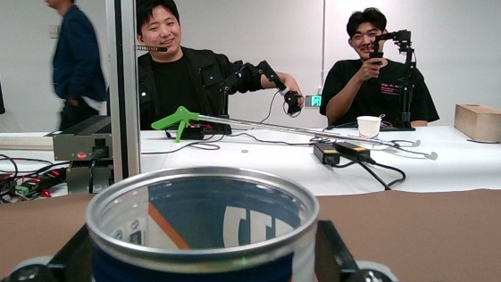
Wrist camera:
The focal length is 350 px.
Distance from the end of the fingers to the can, please. Report lengths in mm. Tell me briefly.
=> Straight-line range from the fingertips to the can: 21 mm.
